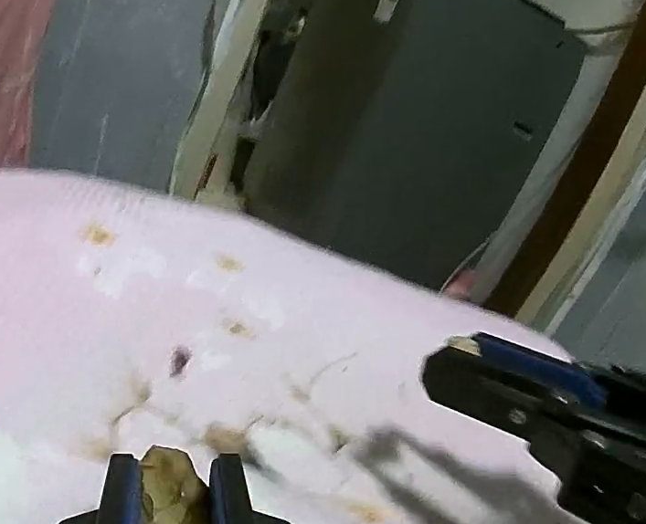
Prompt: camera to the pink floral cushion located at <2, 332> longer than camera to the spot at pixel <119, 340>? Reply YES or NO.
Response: NO

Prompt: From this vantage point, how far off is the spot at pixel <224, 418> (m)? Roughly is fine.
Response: 0.19

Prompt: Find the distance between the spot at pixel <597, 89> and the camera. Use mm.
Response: 1181

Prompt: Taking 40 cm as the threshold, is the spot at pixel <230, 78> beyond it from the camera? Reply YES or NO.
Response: YES

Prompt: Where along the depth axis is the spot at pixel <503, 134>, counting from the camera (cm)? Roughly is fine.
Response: 125

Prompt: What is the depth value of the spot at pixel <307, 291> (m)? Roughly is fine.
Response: 0.30

